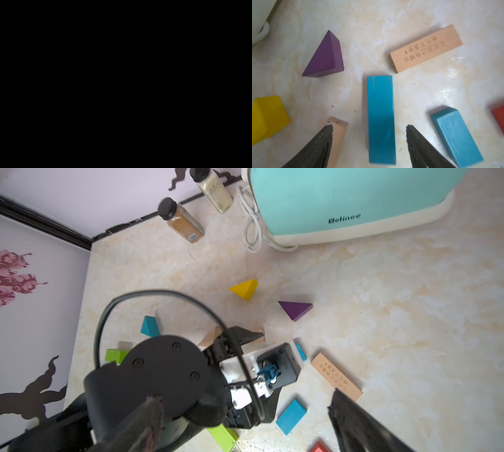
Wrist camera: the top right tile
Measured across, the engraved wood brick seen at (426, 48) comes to 2.4 cm.
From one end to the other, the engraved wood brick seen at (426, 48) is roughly 7.6 cm.
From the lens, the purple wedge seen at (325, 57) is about 10.6 cm away.
